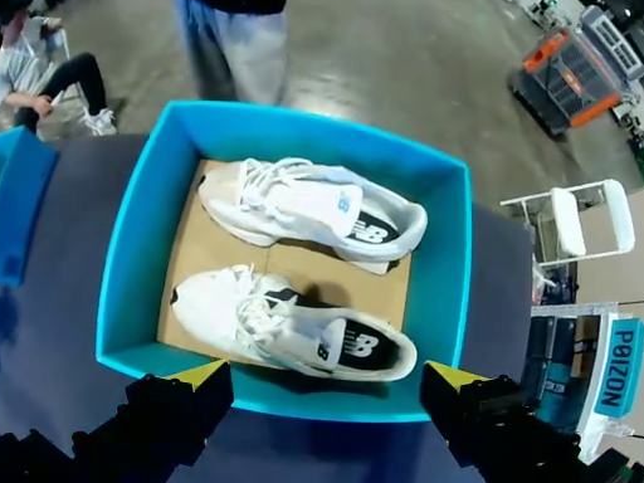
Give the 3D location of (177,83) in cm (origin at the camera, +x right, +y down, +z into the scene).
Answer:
(-91.1, -103.3, 128.9)

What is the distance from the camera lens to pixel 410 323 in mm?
343

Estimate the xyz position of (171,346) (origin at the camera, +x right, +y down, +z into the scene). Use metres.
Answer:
(-0.213, 0.141, 0.307)

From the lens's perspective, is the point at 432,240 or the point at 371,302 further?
the point at 371,302

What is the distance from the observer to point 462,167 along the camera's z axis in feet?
0.94

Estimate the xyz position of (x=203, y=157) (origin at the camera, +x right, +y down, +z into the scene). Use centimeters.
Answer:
(-18.5, -13.5, 37.2)

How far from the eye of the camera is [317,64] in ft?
4.81

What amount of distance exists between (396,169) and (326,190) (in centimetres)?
10.9

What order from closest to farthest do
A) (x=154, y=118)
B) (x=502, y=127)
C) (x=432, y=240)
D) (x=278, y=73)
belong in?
(x=432, y=240) < (x=278, y=73) < (x=154, y=118) < (x=502, y=127)

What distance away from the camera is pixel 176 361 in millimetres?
252

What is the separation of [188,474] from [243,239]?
399mm

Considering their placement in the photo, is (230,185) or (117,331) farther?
(230,185)

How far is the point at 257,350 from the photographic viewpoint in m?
0.24

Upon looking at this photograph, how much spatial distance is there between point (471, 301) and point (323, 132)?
1.169 feet

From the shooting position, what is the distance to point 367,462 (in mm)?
308

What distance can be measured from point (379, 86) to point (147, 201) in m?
1.67

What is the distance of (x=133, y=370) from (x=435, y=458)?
48.5cm

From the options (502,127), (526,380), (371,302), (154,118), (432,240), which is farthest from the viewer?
(502,127)

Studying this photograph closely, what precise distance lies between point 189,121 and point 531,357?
1.59 meters

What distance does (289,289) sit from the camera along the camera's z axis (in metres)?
0.28

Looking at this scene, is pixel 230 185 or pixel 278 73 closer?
pixel 230 185

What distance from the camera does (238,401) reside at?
0.19 metres

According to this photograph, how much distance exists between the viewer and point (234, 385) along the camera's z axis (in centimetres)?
22.7
